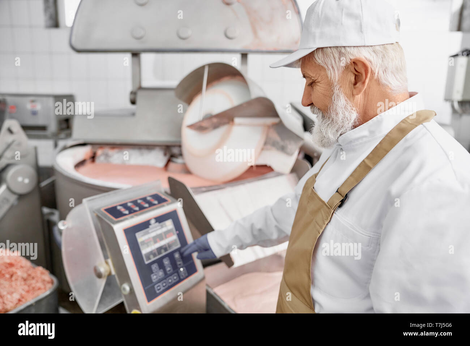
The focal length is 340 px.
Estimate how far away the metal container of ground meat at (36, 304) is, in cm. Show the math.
Opposite edges: (7, 312), (58, 312)
Physical size ≈ 20.7 cm
Size in pixels = 58 - 7 = 51 px
Depth = focal length * physical size / size in pixels = 340 * 20.7 / 51 = 138.0 cm
